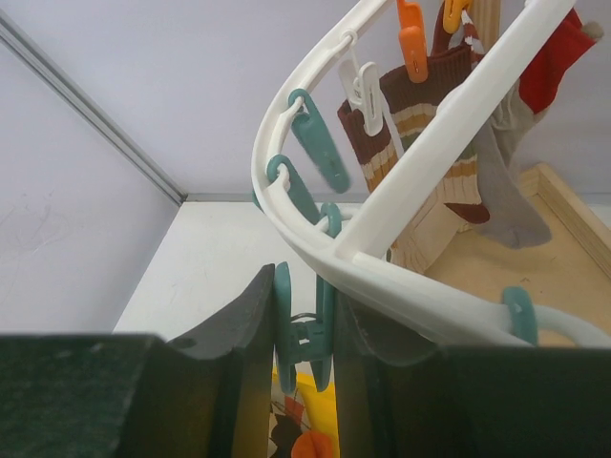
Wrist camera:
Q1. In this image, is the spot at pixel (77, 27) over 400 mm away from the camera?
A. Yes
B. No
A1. A.

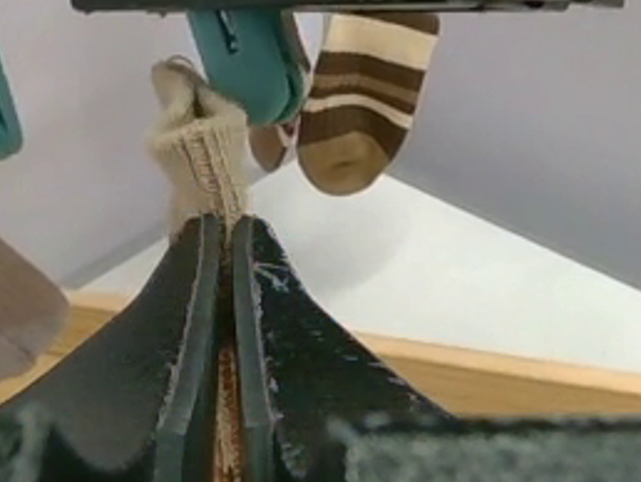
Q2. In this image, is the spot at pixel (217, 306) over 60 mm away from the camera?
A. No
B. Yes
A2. B.

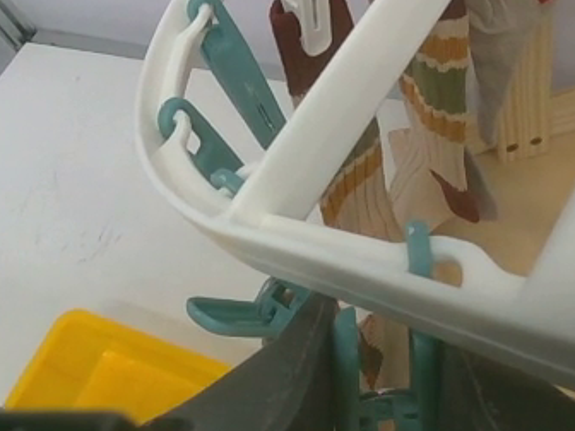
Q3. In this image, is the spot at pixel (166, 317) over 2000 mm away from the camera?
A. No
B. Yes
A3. A.

